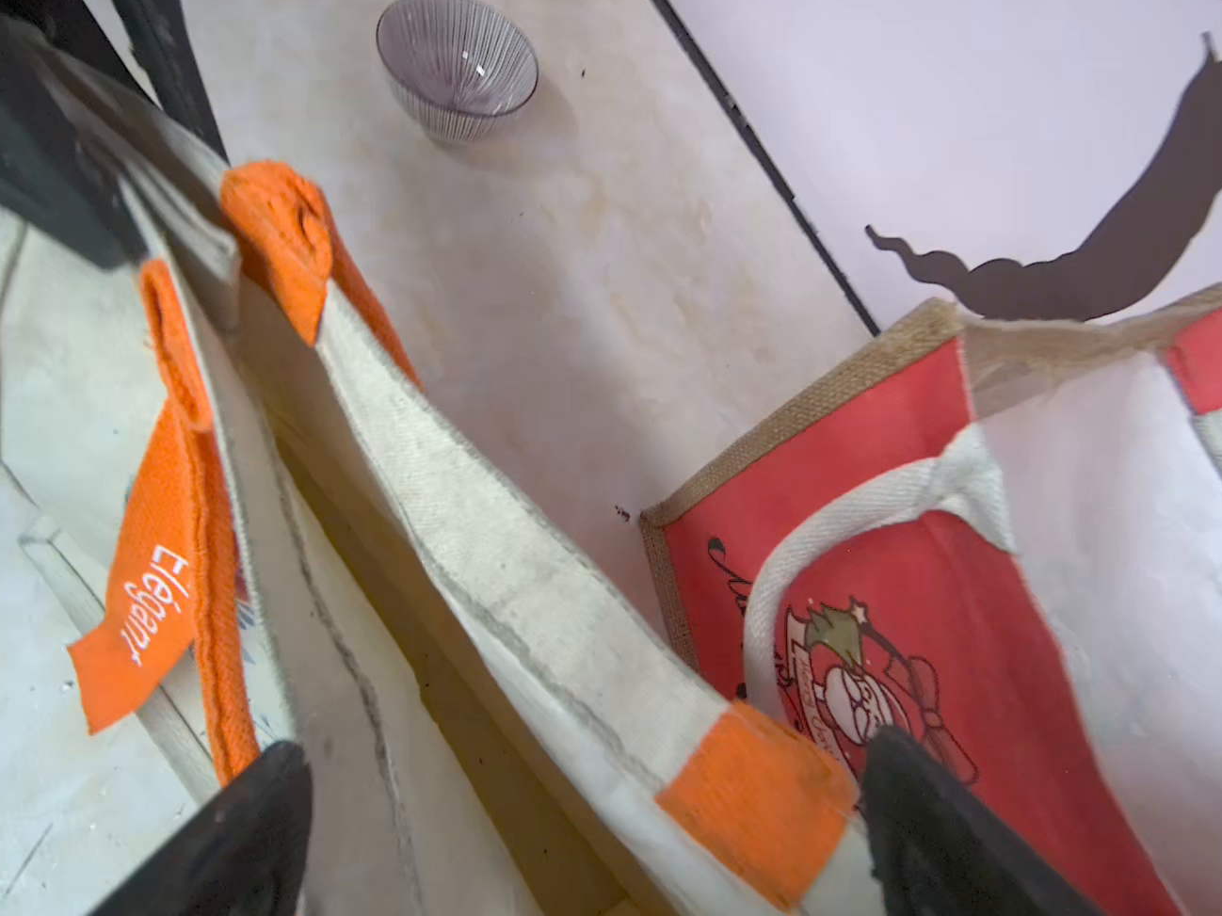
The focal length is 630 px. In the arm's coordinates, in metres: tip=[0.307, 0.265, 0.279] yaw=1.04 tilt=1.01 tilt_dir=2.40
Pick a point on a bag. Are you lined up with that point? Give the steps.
Bag: pixel (971, 592)
Where the gripper would land, going straight down: (415, 784)
Offset right in the picture: about 0.155 m
Offset up in the picture: about 0.055 m
Picture right, in the arm's axes = (cos(yaw), sin(yaw)) = (cos(1.04), sin(1.04)) = (0.506, 0.862)
Picture up, in the arm's axes = (-sin(yaw), cos(yaw)) = (-0.862, 0.506)
Move = offset right * picture right + offset up * picture up = 0.155 * (0.506, 0.862) + 0.055 * (-0.862, 0.506) = (0.031, 0.161) m
Target = tip + move = (0.307, 0.265) + (0.031, 0.161) = (0.338, 0.426) m
Length of the move = sqrt(0.031^2 + 0.161^2) = 0.164 m
Lined up (within 0.02 m)? 0.164 >= 0.02, so no
